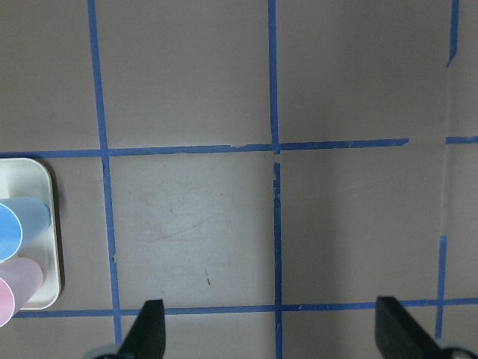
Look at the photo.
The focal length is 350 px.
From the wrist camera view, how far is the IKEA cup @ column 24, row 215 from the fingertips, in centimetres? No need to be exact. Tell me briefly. It measures 40 cm.
